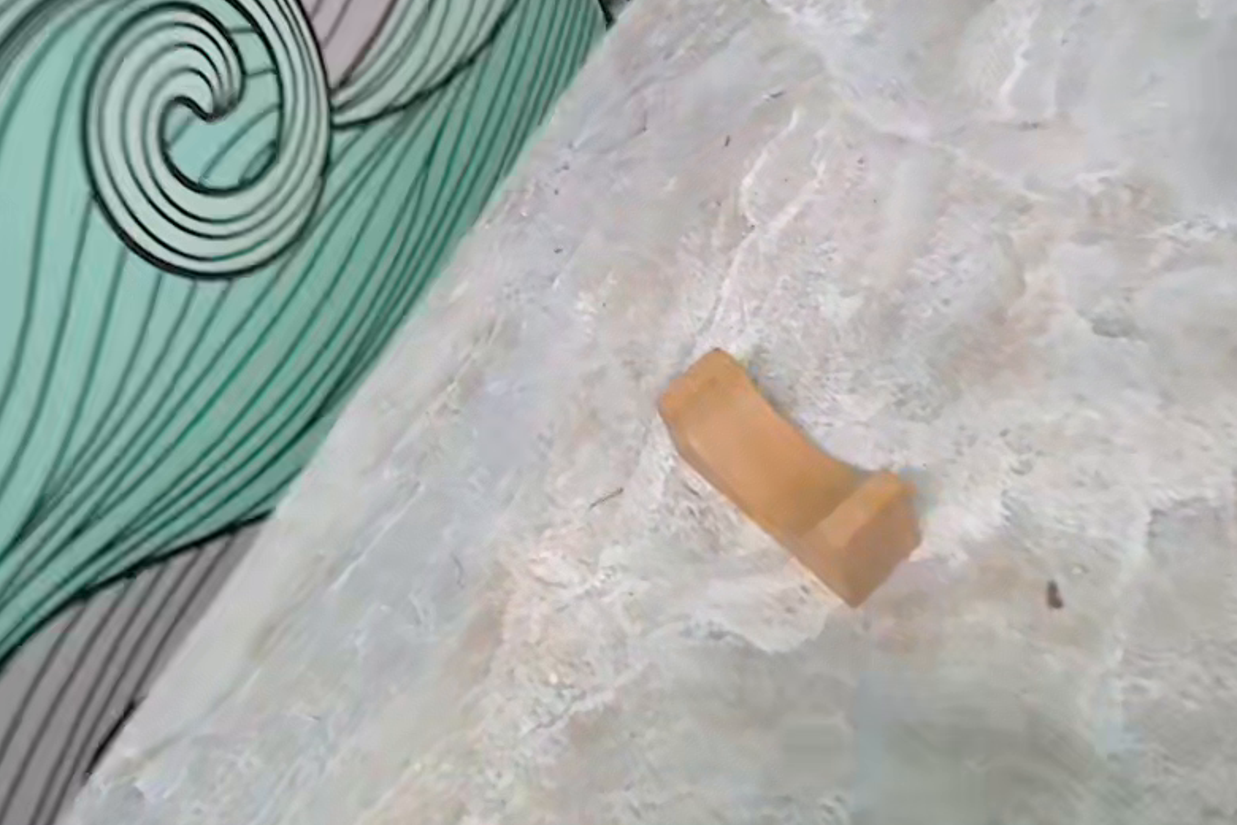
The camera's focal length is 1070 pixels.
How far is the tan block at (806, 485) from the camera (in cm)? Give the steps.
Real size ≈ 8.0 cm
Edges: (672, 379), (903, 562)
Size in pixels = sqrt((903 - 672)^2 + (562 - 379)^2) = 295 px
Depth = focal length * real size / size in pixels = 1070 * 8.0 / 295 = 29.0 cm
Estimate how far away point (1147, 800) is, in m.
0.22
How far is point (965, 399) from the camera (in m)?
0.30
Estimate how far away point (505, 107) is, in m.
0.53
